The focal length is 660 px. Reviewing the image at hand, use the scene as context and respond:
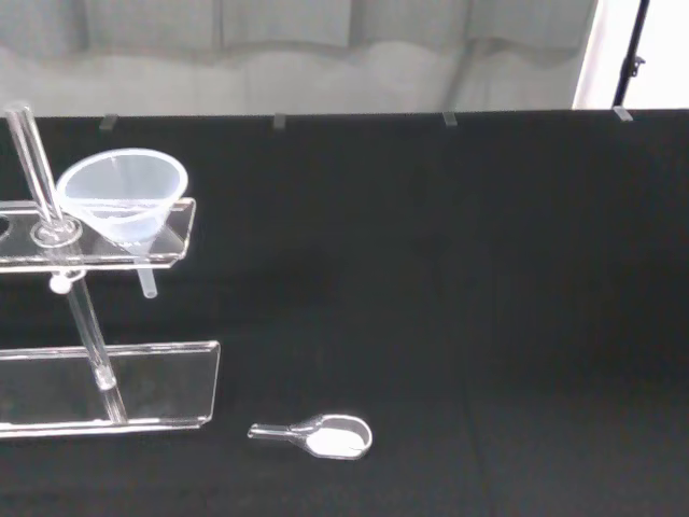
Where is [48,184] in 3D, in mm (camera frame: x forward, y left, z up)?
(474, 213, 54)

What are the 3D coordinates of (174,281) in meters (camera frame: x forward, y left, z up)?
(0.730, 0.191, -0.024)

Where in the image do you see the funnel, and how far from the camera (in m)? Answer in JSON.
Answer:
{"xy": [122, 196], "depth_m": 0.507}

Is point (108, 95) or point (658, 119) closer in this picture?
point (658, 119)

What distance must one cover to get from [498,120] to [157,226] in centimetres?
70.4

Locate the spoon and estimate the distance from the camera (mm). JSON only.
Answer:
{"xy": [318, 435], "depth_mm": 570}

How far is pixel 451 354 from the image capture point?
0.653 meters

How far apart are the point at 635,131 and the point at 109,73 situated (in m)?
0.981

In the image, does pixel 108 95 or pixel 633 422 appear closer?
pixel 633 422

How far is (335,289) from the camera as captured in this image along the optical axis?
72.4 centimetres

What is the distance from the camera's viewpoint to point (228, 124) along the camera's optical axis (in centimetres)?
101.2

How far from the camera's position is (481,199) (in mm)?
865

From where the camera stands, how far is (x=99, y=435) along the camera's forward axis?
1.879 ft

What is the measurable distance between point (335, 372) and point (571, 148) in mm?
554

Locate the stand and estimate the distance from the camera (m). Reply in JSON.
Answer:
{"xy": [97, 381], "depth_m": 0.612}

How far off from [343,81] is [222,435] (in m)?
0.958

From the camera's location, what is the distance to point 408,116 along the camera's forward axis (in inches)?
41.01

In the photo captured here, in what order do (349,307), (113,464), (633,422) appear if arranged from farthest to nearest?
(349,307) > (633,422) > (113,464)

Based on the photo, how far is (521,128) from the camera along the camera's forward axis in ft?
3.340

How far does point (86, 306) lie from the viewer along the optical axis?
1.778 ft
